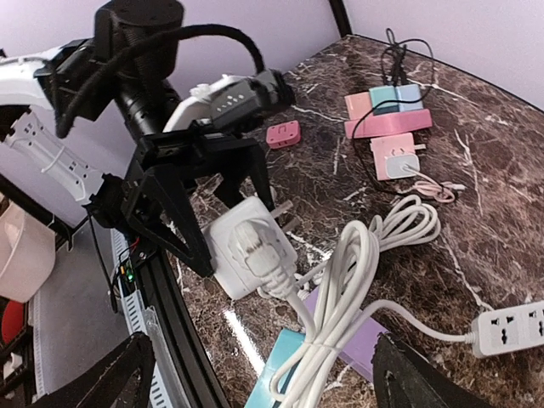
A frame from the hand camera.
<question>Which sits in front relative to the camera, point column 364, row 268 or point column 314, row 138?</question>
<answer>point column 364, row 268</answer>
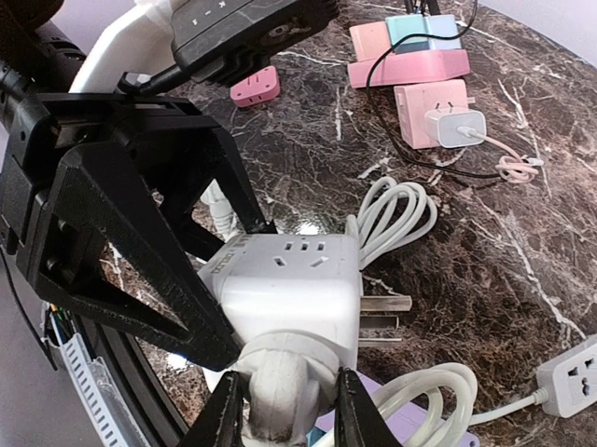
<question>Which sits in front relative to the camera, point column 360, row 391 or point column 569, row 231?</question>
<answer>point column 360, row 391</answer>
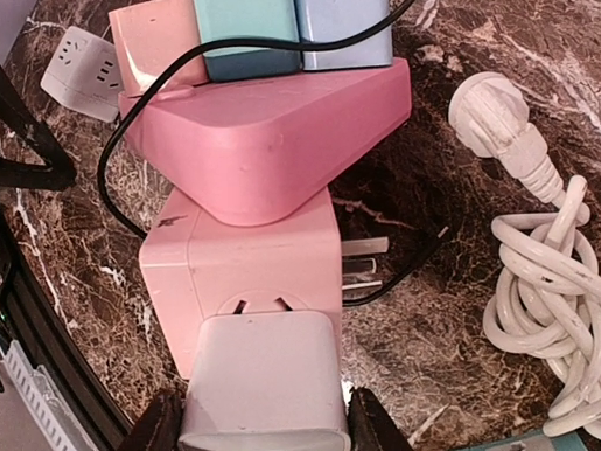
<question>Which sits in front relative to the camera, point column 440, row 70 or point column 218, row 191?</question>
<answer>point column 218, row 191</answer>
